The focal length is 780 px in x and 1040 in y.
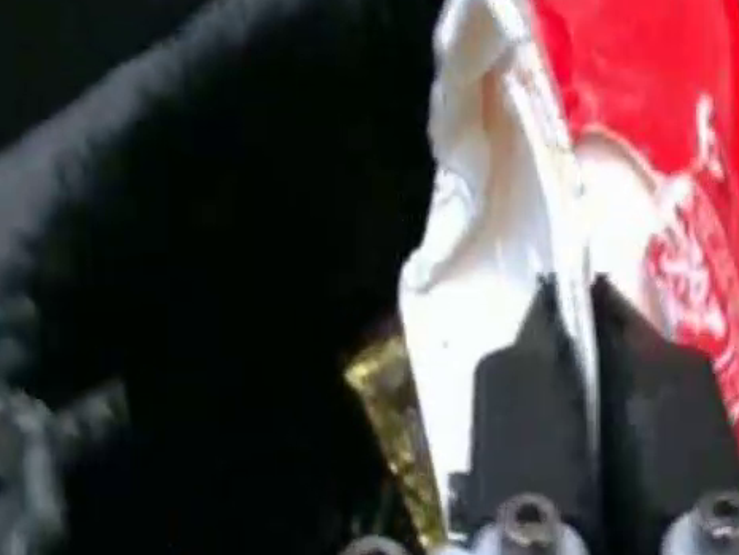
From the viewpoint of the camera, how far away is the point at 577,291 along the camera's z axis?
4.91 inches

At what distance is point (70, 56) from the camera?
2.074 ft

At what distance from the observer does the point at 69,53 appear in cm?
62.9

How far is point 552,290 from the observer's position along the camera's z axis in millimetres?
129

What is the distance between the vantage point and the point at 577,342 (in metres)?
0.120

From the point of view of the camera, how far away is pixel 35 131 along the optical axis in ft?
2.085
